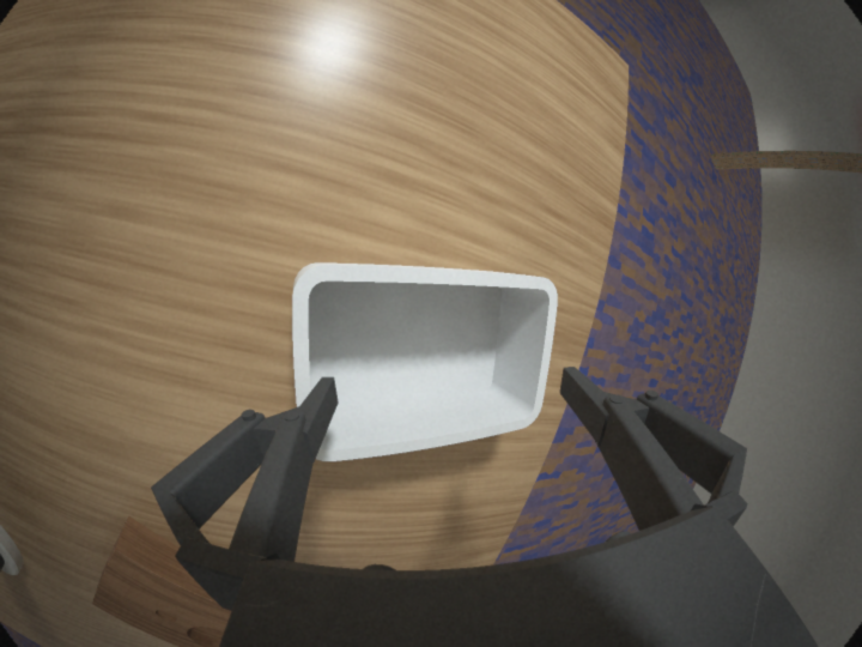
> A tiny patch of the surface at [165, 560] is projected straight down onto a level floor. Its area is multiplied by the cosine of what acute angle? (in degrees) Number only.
90
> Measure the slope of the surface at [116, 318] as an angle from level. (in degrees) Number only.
0
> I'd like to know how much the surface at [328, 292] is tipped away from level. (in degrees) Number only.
0
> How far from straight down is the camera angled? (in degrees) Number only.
26
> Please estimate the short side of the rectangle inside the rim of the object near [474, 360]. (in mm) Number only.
76
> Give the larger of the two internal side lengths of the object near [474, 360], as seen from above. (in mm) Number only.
124
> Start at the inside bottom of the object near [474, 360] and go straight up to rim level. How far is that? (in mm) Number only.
46
